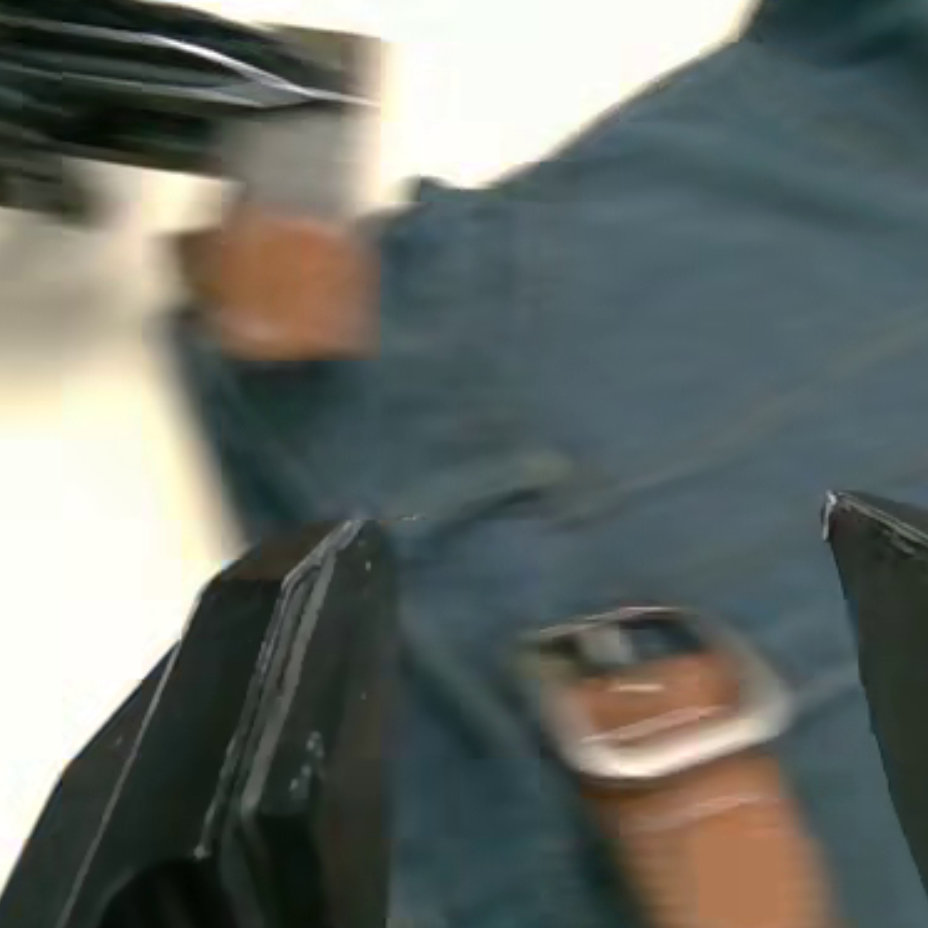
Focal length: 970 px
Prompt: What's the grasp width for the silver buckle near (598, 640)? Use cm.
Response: It's about 4.4cm across.

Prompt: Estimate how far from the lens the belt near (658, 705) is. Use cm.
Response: Its depth is about 18.1cm.

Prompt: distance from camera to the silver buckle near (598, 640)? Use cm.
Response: It's 19.6cm away.

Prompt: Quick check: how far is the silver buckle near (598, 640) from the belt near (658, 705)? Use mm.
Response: Around 20mm.

